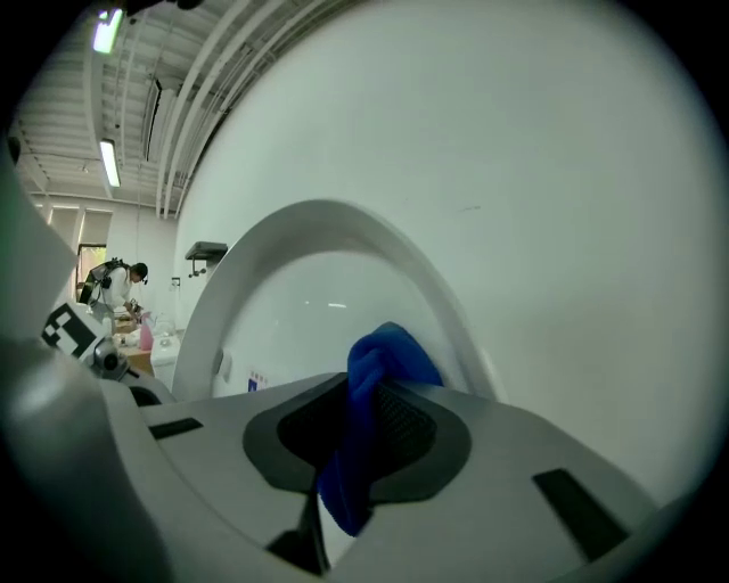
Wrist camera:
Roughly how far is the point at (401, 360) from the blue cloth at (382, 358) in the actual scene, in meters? 0.012
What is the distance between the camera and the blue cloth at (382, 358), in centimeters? 10.0
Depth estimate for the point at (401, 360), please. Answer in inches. 4.0
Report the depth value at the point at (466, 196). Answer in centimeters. 15.6
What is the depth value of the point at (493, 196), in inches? 5.6
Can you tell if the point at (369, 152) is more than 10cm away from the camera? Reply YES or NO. YES
